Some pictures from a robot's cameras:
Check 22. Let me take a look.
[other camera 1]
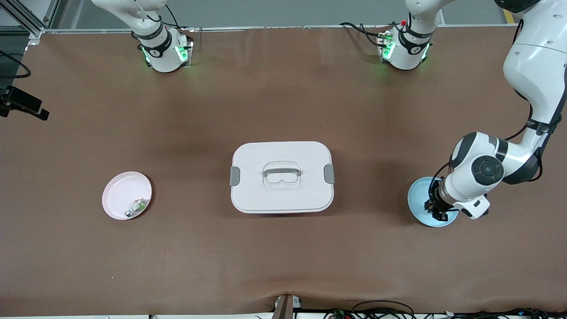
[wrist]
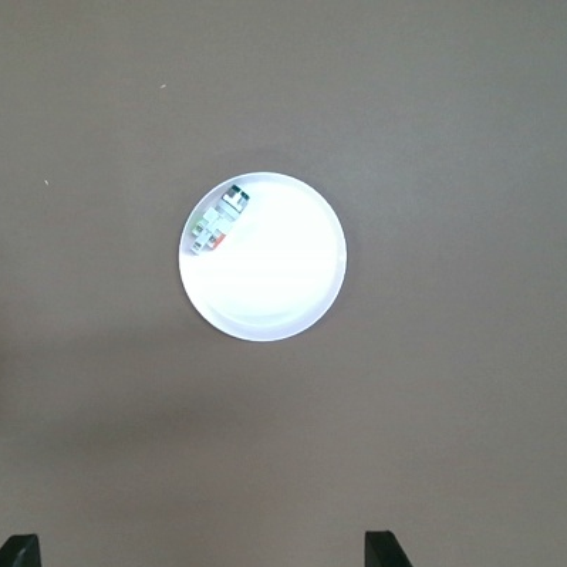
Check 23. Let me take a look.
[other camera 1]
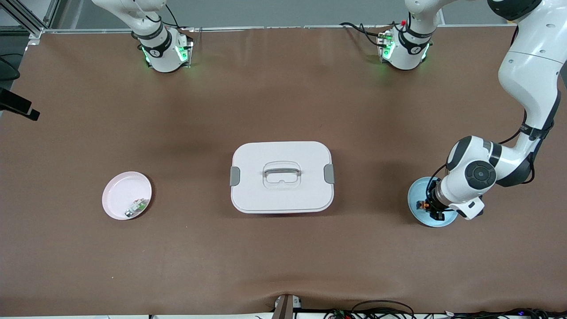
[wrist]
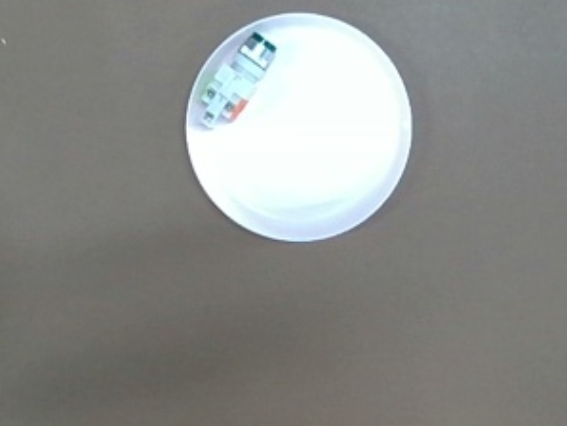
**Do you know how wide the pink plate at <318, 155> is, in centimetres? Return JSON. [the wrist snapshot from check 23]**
{"result_cm": 18.7}

